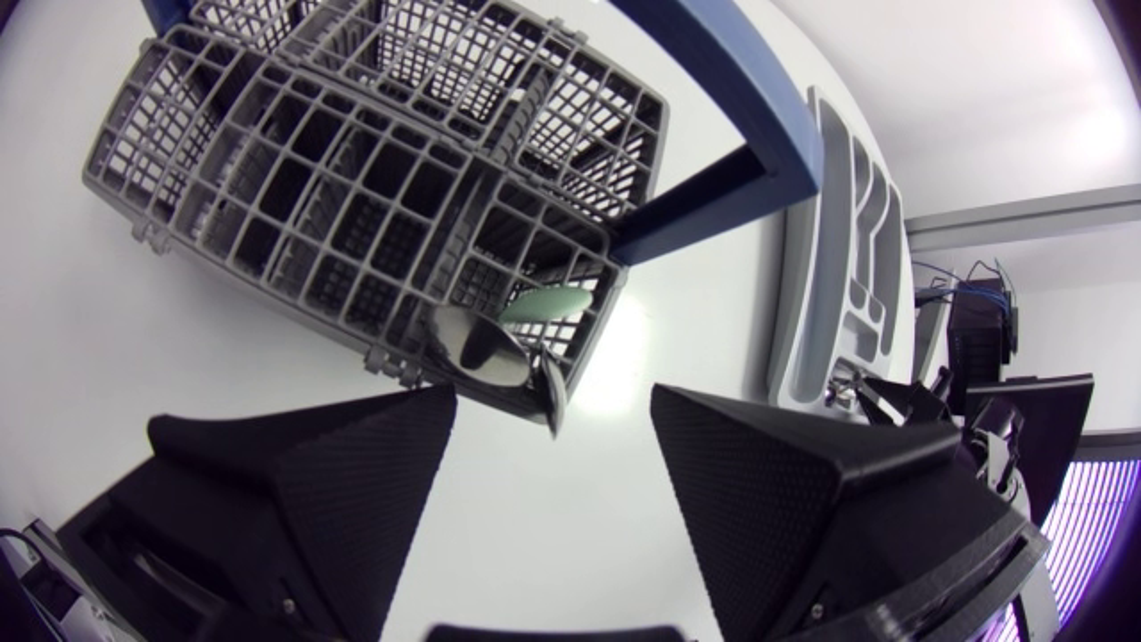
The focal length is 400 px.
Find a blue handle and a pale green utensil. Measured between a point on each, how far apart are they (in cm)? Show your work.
Blue handle: at (742, 189), depth ≈ 8.4 cm
Pale green utensil: at (548, 304), depth ≈ 11.9 cm
Gap across the image ≈ 5.3 cm
Depth gap = 11.9 - 8.4 = 3.5 cm
Total distance = √(gap across the image² + depth gap²) = √(5.3² + 3.5²) = 6.4 cm
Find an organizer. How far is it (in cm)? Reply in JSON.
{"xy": [430, 238], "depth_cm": 12.4}
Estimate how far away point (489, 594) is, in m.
0.23
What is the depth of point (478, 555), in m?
0.23
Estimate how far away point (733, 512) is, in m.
0.06
